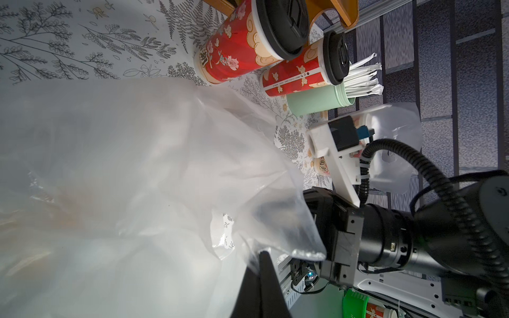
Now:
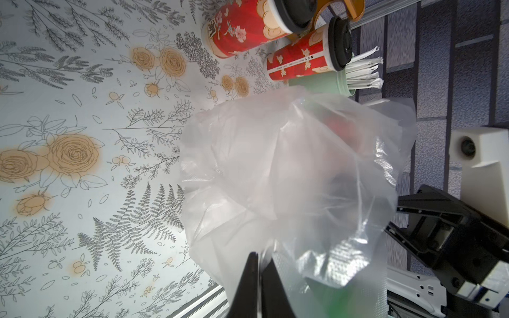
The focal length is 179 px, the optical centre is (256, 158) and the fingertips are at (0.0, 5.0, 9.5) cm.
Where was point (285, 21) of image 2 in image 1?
[277, 50]
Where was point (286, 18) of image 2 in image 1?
[277, 46]
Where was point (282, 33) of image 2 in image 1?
[274, 60]
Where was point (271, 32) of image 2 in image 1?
[263, 60]
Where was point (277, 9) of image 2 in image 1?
[267, 40]
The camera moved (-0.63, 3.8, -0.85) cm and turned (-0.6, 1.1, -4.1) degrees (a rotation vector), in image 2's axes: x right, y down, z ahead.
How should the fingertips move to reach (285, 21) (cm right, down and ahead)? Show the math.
In image 1: (277, 50)
Lens distortion: small
Corrected for the turn = (277, 50) rotated by (0.6, -1.1, 4.1) degrees = (281, 49)
Parallax in y = 49 − 21 = 28 px
Pixels from centre = 49 − 158 = -109 px
Depth = (focal length × move down − pixels from centre × move ahead) / parallax = (179 × 3.8 − (-109) × (-0.85)) / 28 = (680.2 − 92.65) / 28 = 587.55 / 28 = 21.0 cm
Right of the camera ≈ 3.4 cm
Down from the camera ≈ -15.1 cm
Offset = (right, down, depth) − fingertips = (3.4, -15.1, 21.0) − (0.0, 5.0, 9.5) = (3.4, -20.1, 11.5) cm
Between the fingers? no
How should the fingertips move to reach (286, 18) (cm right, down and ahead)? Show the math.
In image 1: (277, 46)
Lens distortion: small
Corrected for the turn = (277, 46) rotated by (0.6, -1.1, 4.1) degrees = (282, 45)
Parallax in y = 45 − 18 = 27 px
Pixels from centre = 45 − 158 = -113 px
Depth = (focal length × move down − pixels from centre × move ahead) / parallax = (179 × 3.8 − (-113) × (-0.85)) / 27 = (680.2 − 96.05) / 27 = 584.15 / 27 = 21.6 cm
Right of the camera ≈ 3.6 cm
Down from the camera ≈ -15.9 cm
Offset = (right, down, depth) − fingertips = (3.6, -15.9, 21.6) − (0.0, 5.0, 9.5) = (3.6, -20.9, 12.1) cm
Between the fingers? no
